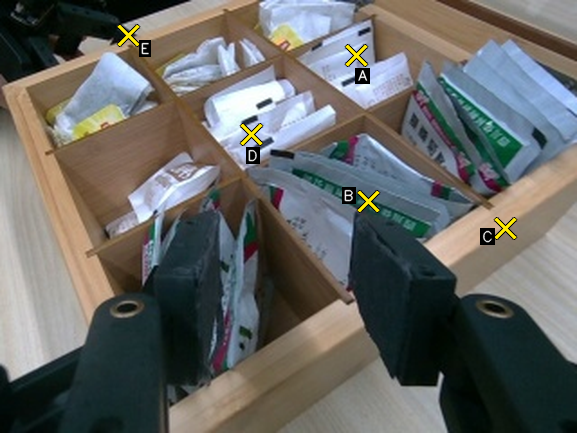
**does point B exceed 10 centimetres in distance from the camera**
Yep

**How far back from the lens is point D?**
Along the camera's viewing axis, point D is 20.2 centimetres out.

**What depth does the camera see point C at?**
From where the picture was taken, point C is about 15.4 centimetres away.

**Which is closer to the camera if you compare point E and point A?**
In the comparison between point E and point A, the closer to the camera is point A.

